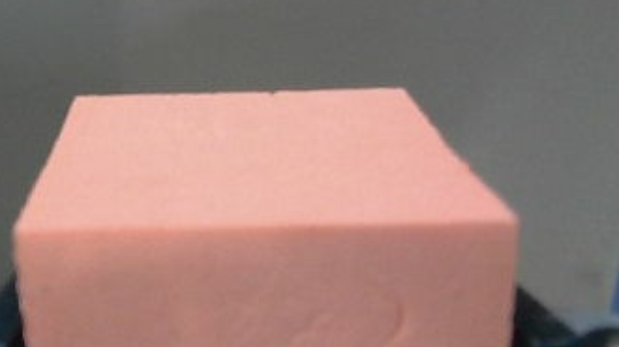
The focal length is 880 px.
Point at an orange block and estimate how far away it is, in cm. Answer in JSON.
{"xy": [267, 278], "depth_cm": 11.4}
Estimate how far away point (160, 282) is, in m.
0.11
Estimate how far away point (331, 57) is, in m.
0.22
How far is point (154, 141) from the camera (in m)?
0.14
